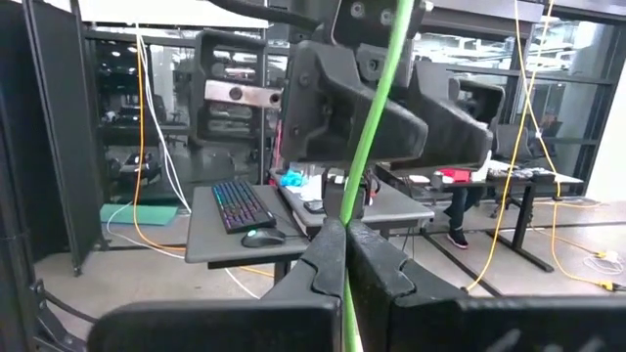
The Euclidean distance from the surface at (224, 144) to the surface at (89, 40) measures 3.5m.
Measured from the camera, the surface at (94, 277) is 2.2m away.
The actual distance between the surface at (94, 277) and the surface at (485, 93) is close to 2.7m.
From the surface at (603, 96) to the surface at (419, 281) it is 5.6m.
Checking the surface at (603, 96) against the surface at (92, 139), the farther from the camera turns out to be the surface at (603, 96).
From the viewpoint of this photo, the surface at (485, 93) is 0.2m away.
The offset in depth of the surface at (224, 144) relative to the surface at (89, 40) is -2.6m.
